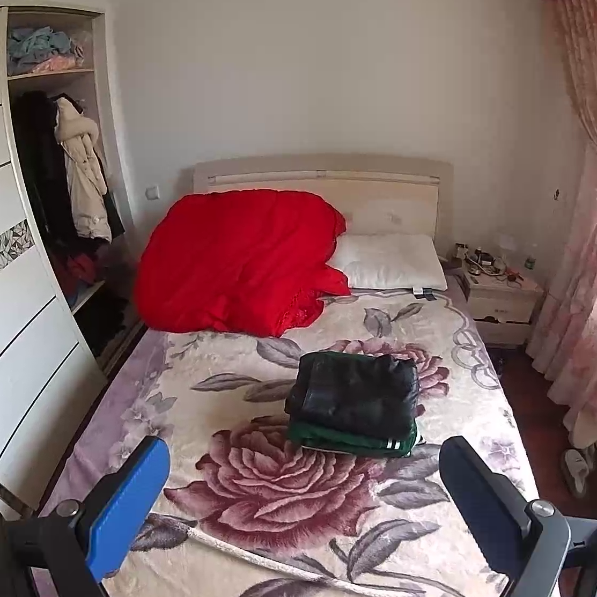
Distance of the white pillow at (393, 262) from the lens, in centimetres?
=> 145.3 cm
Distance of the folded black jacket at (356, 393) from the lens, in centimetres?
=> 74.3 cm
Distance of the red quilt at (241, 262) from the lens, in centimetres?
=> 122.2 cm
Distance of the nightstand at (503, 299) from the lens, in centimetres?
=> 151.1 cm
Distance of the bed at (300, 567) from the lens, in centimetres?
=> 56.3 cm
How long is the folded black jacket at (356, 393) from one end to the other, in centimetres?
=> 28.3 cm
